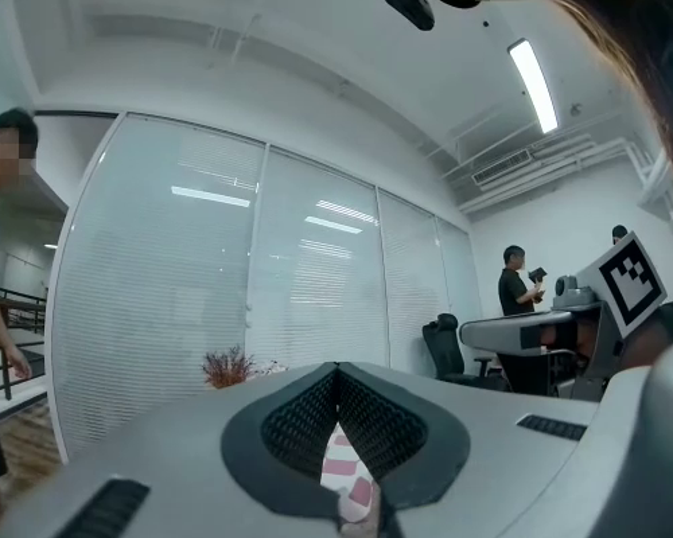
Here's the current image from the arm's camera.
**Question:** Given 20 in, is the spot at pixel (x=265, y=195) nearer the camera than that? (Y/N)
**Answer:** N

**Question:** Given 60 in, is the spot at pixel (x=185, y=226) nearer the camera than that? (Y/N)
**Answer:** Y

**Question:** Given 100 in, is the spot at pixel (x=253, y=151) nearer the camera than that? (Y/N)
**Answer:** Y

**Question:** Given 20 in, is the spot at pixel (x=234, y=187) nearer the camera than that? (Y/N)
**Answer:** N

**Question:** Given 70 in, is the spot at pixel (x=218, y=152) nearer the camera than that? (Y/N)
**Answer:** Y

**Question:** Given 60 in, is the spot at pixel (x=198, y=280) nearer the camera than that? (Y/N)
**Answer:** Y

